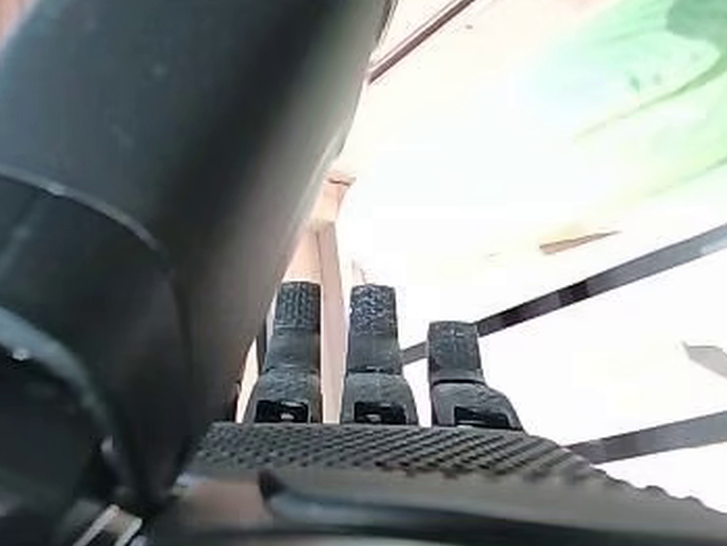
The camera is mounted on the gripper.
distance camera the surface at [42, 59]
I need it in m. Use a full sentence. The distance from the camera to the surface at [42, 59] is 0.06 m.
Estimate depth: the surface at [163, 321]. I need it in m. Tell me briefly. The depth at the surface at [163, 321] is 0.06 m.
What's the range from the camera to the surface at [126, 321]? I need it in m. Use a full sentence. The z-distance from the camera to the surface at [126, 321] is 0.05 m.
